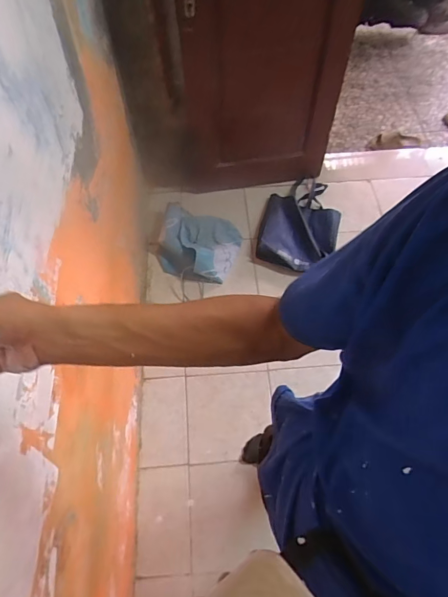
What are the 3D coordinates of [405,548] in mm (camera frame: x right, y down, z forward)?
(152, 209, 336)

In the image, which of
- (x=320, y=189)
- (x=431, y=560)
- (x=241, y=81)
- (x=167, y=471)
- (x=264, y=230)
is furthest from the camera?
(x=320, y=189)

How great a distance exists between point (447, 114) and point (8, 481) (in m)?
2.653

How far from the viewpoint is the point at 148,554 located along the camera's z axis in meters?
1.182

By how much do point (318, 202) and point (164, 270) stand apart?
0.779 m

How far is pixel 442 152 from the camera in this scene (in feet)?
6.781

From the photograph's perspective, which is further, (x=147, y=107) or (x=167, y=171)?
(x=167, y=171)

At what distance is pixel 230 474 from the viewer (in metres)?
1.282

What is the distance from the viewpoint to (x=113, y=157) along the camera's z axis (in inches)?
62.39

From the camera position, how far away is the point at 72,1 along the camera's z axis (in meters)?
0.903

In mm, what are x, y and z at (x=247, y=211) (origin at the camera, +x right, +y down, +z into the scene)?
(104, -387, 1796)

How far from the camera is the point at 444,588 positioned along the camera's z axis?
0.304 metres

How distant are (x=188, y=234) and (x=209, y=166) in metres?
0.329

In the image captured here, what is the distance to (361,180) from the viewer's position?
1922 millimetres

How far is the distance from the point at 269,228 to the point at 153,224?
56.6 cm

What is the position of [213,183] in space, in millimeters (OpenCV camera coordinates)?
(-48, -524, 1827)

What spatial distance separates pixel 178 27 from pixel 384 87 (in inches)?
63.73

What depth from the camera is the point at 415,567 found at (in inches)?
12.82

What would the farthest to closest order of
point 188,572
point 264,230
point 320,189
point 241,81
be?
point 320,189
point 264,230
point 241,81
point 188,572

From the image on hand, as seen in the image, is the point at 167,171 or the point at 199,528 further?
the point at 167,171

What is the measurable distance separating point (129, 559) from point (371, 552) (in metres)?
0.956

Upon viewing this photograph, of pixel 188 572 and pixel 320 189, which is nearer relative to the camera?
pixel 188 572

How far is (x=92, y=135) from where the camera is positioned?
0.969 metres
